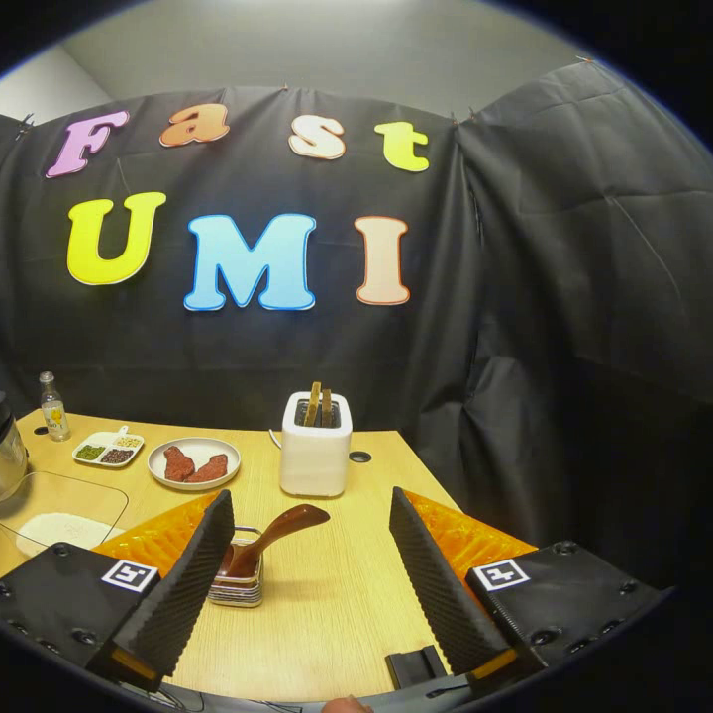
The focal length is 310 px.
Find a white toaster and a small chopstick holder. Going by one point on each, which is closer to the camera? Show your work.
White toaster: pixel (315, 457), depth ≈ 50.3 cm
Small chopstick holder: pixel (237, 586), depth ≈ 23.5 cm
Compare the depths: 23.5 < 50.3
Closer: small chopstick holder
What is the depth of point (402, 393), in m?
0.944
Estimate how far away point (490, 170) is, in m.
0.695
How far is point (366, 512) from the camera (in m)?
0.477
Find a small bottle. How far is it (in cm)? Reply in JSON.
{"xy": [50, 406], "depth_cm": 57.8}
